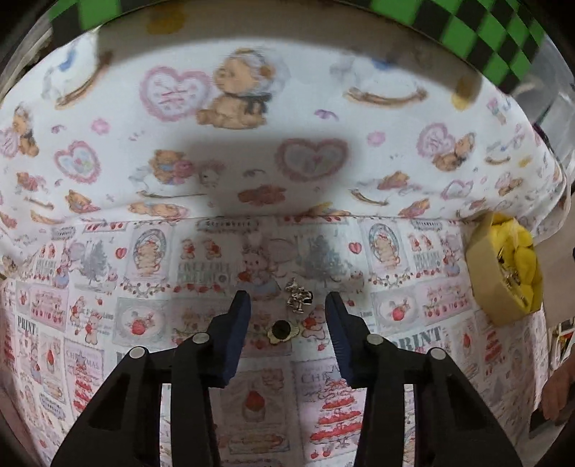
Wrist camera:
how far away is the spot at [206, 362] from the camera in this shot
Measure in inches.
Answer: around 2.6 in
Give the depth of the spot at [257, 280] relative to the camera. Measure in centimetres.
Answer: around 13.7 cm
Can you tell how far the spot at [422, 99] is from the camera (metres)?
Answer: around 0.073 m
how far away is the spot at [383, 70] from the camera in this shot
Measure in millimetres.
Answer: around 63 mm
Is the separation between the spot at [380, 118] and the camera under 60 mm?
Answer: no
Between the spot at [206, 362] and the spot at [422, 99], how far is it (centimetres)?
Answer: around 14.3 cm
